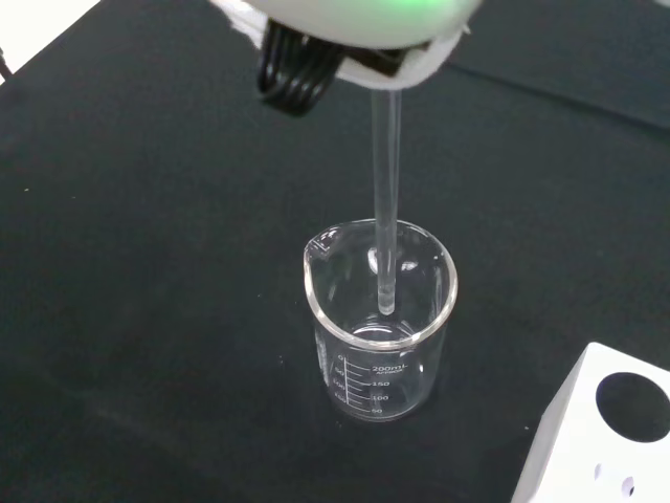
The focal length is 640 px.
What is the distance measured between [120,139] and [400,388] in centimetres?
29.4

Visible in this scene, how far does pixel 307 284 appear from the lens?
0.282 meters

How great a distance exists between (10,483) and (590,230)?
369 millimetres

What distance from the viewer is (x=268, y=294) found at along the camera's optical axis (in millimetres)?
396

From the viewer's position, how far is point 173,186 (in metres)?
0.450

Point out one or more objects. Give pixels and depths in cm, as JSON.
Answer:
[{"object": "rack", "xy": [612, 431], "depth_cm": 25.4}]

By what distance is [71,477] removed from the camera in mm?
335

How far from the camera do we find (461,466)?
0.332 meters

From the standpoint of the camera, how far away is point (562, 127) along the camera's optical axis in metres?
0.472

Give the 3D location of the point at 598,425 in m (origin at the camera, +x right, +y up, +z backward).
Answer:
(0.102, -0.068, -0.254)

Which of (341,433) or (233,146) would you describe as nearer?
(341,433)

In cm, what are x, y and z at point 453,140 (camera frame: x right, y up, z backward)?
(8.4, 8.1, -46.8)

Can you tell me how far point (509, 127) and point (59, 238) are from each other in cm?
32.5

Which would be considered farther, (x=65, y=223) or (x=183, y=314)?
(x=65, y=223)

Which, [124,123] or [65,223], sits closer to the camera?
[65,223]

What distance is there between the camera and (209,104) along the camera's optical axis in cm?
49.7

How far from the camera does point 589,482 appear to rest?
0.242m

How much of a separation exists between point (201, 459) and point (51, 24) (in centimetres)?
46.1
